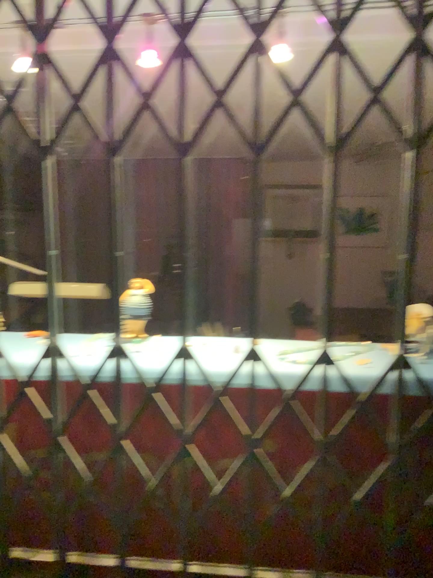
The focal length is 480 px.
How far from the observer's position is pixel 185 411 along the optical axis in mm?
1146

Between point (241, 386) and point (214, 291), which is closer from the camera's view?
point (241, 386)

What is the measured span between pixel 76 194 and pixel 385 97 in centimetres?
277

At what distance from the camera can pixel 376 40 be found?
166 cm

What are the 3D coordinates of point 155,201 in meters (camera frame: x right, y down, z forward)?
(-0.54, -0.73, 4.30)

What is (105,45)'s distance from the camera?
1119 millimetres

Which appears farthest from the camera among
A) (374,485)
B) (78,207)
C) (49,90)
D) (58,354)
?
(78,207)

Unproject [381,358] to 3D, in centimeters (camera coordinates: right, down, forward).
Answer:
(41, 19, 119)

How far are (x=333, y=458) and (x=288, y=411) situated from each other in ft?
0.47

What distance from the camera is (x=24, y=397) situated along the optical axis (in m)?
1.15

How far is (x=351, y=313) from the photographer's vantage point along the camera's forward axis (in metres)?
3.66

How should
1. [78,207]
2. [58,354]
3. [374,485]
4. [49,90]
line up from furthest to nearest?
[78,207], [49,90], [58,354], [374,485]

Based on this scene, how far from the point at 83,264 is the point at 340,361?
11.7 feet

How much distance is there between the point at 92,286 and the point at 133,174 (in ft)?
3.56

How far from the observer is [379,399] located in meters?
1.09

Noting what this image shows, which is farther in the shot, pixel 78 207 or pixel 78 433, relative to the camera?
pixel 78 207

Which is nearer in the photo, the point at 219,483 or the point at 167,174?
the point at 219,483

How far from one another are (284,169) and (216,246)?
40.8 inches

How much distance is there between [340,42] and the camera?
1.55 m

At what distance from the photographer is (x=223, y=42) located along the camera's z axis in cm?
170

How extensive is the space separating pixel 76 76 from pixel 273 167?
3.06m

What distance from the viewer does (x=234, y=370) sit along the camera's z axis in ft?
3.72

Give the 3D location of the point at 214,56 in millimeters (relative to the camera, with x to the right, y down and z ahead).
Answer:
(-5, -818, 1743)
